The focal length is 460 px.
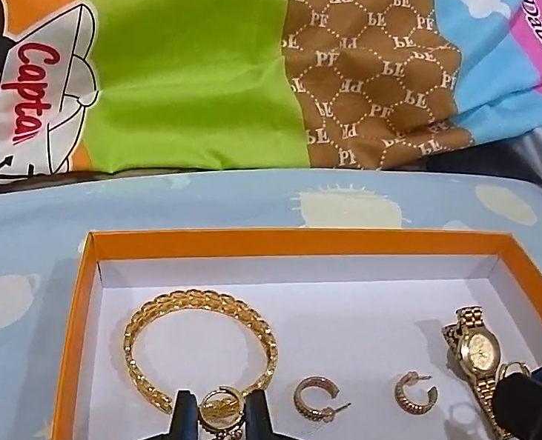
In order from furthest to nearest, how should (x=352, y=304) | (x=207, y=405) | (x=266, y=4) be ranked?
(x=266, y=4), (x=352, y=304), (x=207, y=405)

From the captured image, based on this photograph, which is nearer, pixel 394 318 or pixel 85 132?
pixel 394 318

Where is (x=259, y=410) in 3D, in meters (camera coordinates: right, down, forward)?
(-0.002, 0.045, 0.102)

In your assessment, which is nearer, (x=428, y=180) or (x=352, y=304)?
(x=352, y=304)

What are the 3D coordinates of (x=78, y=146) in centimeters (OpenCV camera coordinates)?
(-12.0, -5.0, 26.8)

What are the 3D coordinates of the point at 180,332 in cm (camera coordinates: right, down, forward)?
(-3.6, 4.4, 17.4)

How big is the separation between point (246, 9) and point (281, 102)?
7.4cm

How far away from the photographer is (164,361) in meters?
0.162

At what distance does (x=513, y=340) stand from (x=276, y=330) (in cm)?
11.9

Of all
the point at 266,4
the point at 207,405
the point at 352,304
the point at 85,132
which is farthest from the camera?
the point at 266,4

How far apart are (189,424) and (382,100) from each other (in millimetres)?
297

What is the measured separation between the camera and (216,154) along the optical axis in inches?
11.83

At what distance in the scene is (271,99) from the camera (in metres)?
0.299

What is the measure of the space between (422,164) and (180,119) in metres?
0.189

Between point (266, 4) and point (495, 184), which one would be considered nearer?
point (266, 4)

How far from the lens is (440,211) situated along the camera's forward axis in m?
0.280

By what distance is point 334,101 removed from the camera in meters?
0.327

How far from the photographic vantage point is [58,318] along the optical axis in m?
0.171

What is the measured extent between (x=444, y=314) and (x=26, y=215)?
0.220 meters

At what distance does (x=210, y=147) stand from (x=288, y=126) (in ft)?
0.179

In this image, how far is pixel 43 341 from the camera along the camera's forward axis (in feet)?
0.527

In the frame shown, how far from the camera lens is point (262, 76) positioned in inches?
11.77

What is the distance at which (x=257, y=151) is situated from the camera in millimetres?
305
